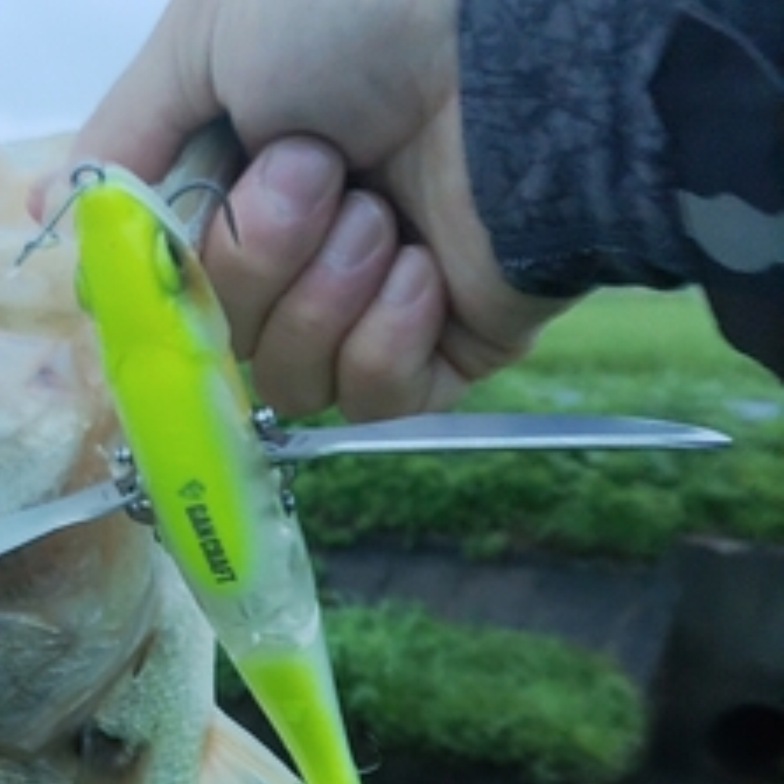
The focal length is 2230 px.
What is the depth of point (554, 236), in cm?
63.8
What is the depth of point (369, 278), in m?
0.652
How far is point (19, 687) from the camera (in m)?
0.585
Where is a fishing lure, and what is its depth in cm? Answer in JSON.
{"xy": [211, 484], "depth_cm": 46.5}
